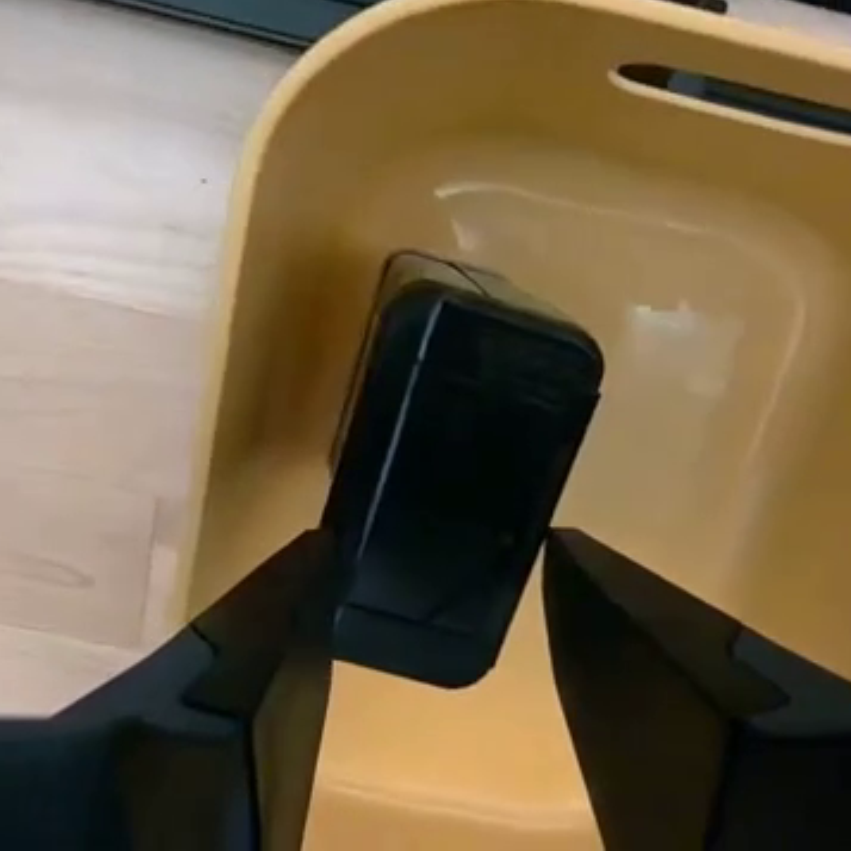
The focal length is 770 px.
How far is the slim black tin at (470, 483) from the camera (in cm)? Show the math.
Actual size ≈ 3.2 cm
Edges: (337, 444), (555, 508)
Apparent size = √((555 - 337)² + (508 - 444)²) = 227 px
Depth = focal length · actual size / apparent size = 770 · 3.2 / 227 = 10.9 cm
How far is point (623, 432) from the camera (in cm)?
18.6
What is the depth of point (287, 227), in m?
0.125
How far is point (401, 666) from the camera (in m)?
0.115
